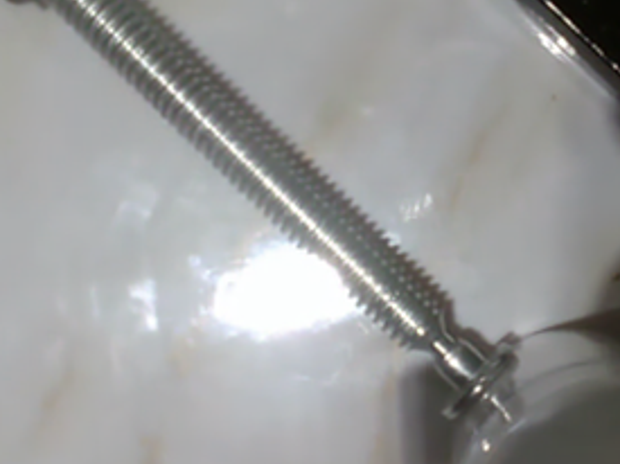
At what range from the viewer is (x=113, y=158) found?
0.917ft

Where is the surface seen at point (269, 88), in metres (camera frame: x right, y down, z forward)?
(-0.010, -0.038, 0.273)

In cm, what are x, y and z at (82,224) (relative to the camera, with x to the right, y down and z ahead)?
(-6.0, -0.2, 28.1)

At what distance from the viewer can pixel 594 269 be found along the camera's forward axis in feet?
0.871

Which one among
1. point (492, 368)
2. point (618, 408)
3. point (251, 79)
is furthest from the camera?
point (251, 79)

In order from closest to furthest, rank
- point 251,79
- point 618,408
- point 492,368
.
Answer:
point 618,408 → point 492,368 → point 251,79

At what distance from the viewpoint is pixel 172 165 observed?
0.278 m

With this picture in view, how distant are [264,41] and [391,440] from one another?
0.365ft

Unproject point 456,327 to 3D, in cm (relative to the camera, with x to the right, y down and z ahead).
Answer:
(3.9, 2.6, 26.8)

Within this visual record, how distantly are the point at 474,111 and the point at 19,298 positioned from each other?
131 mm

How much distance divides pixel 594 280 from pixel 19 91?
6.29 inches

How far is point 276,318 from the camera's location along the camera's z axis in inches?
10.87

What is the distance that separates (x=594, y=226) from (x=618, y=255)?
10 millimetres

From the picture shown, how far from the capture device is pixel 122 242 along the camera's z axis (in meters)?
0.280

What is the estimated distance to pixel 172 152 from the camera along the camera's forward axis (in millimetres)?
278

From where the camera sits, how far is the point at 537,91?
267 mm

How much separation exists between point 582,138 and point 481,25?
40mm

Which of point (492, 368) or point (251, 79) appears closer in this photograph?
point (492, 368)

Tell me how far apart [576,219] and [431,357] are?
2.10 inches

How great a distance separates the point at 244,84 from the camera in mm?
273

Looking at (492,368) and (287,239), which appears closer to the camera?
(492,368)

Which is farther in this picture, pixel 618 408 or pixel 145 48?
pixel 145 48

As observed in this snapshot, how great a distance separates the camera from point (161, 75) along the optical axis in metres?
0.259
